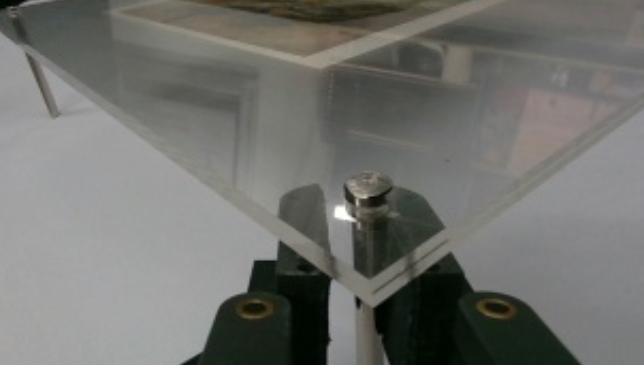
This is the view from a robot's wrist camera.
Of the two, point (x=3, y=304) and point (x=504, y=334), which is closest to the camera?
point (x=504, y=334)
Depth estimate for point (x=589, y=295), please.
12 cm
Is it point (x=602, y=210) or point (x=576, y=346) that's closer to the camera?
point (x=576, y=346)
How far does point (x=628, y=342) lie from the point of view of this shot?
11 cm
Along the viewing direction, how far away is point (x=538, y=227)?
14 cm
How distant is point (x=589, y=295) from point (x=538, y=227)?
3 cm
